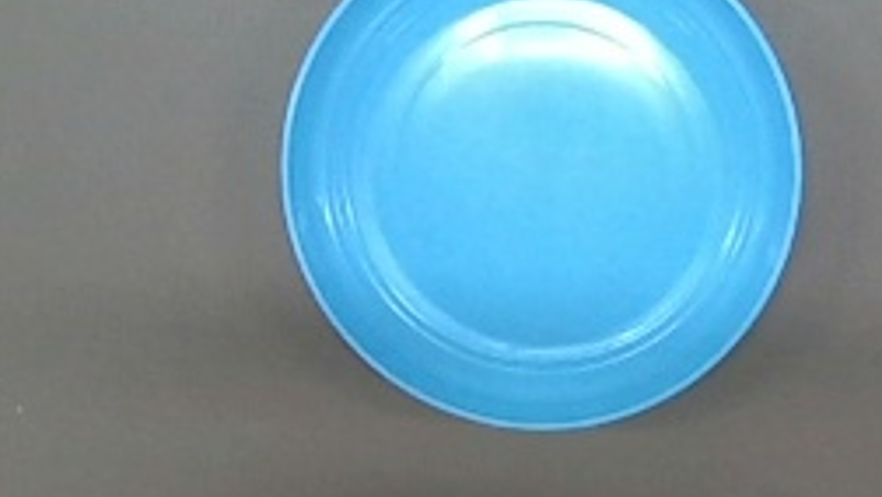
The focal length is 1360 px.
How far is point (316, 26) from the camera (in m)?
0.53
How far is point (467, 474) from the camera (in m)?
0.56
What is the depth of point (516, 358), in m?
0.54
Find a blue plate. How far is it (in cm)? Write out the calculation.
Location: (540, 166)
Edges: (285, 169), (799, 169)
Size in pixels = 799 - 285 = 514 px
Real size: about 19.6 cm
Distance from the camera = focal length * real size / size in pixels = 1360 * 19.6 / 514 = 51.9 cm
